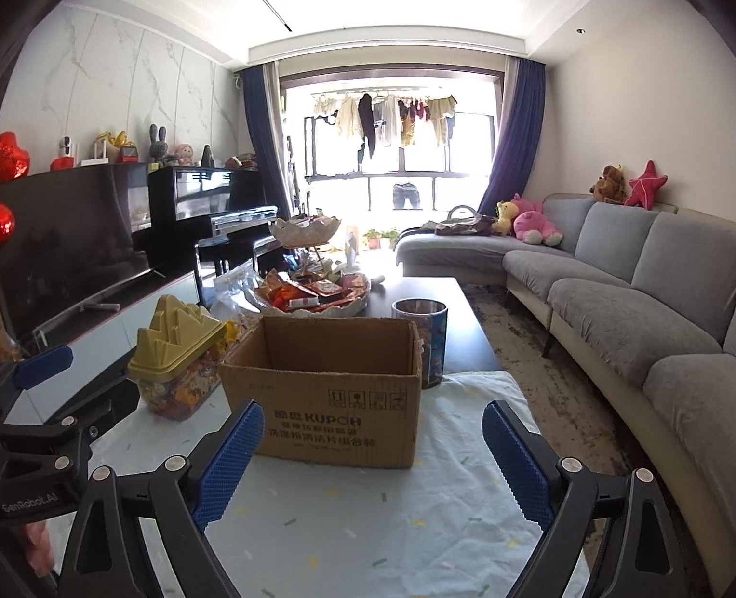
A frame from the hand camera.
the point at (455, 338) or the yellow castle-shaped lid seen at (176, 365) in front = The yellow castle-shaped lid seen at (176, 365).
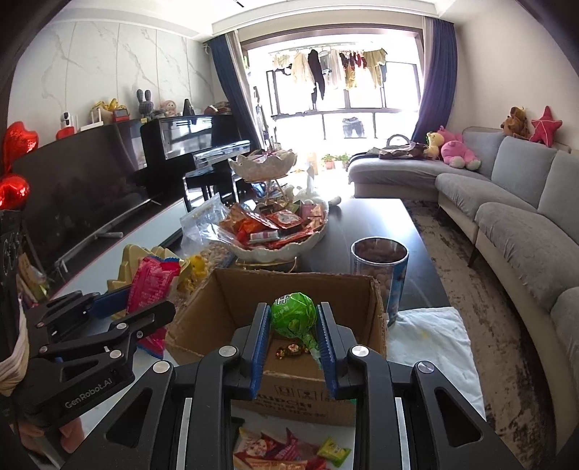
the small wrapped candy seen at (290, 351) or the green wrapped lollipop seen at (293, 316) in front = The green wrapped lollipop.
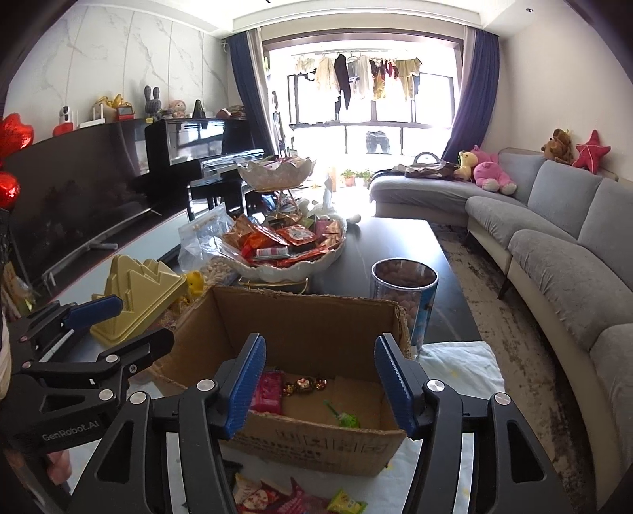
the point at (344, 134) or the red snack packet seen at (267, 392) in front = The red snack packet seen at (267, 392).
